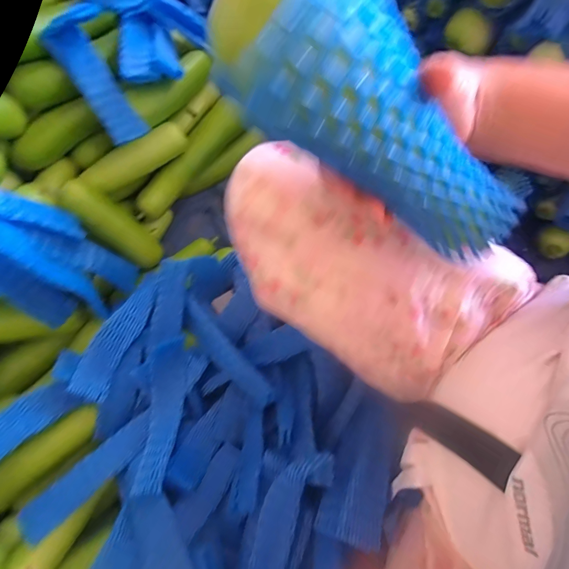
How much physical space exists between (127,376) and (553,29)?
72.4cm

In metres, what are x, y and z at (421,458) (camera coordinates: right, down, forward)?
(0.131, 0.167, 0.341)

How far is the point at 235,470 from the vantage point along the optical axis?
0.481 meters

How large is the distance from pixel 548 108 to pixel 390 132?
0.523ft

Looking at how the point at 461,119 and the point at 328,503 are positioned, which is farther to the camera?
the point at 328,503

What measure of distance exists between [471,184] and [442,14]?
0.488 metres

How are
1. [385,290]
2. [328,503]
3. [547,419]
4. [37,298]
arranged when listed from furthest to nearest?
[37,298]
[328,503]
[385,290]
[547,419]

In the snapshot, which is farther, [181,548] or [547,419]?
[181,548]

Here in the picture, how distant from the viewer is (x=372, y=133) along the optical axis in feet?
0.602

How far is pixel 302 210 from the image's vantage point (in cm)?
30.3

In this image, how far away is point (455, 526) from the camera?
31.1cm

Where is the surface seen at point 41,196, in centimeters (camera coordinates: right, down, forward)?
(-35.5, -12.8, 52.0)

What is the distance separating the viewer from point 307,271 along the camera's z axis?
0.324 metres

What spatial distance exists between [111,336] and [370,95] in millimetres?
504

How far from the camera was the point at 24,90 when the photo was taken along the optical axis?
0.527 meters

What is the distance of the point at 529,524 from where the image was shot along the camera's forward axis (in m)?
0.250

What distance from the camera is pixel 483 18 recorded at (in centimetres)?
50.4

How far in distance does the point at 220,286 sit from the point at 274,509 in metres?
0.340

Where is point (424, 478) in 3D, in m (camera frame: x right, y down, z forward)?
(0.132, 0.183, 0.337)

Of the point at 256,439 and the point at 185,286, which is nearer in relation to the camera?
the point at 256,439

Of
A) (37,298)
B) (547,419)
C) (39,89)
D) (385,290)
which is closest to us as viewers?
(547,419)

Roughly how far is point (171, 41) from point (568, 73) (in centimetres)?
56.8

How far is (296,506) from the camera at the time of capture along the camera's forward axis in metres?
0.426
